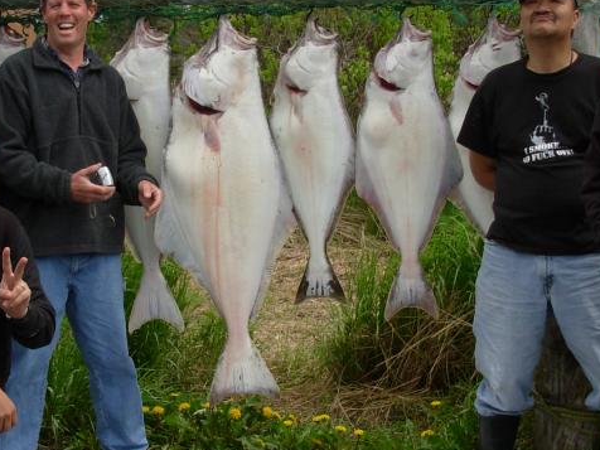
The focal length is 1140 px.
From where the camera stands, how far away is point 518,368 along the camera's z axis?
14.1ft

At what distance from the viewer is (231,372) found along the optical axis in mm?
4358

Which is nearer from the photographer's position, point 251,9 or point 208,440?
point 251,9

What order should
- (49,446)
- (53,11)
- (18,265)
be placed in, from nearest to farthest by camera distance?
(18,265)
(53,11)
(49,446)

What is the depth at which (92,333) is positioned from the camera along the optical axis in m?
4.54

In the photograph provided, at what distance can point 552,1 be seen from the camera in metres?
4.01

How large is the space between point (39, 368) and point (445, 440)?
1967 millimetres

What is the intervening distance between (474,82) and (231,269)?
3.96 feet

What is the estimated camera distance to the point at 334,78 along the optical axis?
445 centimetres

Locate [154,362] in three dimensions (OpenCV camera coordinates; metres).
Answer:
(-0.80, 0.75, 6.19)

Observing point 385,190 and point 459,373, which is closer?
point 385,190

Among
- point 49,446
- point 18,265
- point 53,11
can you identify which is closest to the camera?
point 18,265

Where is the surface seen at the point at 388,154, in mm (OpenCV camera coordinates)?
(344, -273, 4451)

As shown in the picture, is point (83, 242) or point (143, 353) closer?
point (83, 242)

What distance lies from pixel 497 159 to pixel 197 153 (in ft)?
3.77

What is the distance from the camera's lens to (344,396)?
6.37 m

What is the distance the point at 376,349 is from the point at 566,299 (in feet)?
7.75

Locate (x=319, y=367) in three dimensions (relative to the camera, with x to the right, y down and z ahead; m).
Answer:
(0.11, 0.84, 6.67)

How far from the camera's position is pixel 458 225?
676cm

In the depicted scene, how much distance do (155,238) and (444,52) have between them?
338 centimetres

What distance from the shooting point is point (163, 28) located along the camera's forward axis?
486cm

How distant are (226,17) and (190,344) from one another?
2.50m

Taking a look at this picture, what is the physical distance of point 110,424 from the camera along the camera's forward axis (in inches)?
187
